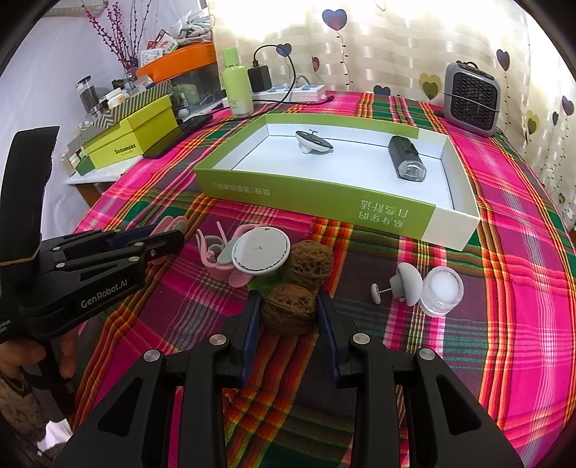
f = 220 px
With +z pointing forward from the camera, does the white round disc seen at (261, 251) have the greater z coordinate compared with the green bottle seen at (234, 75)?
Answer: no
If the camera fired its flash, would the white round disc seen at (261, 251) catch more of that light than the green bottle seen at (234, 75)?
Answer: yes
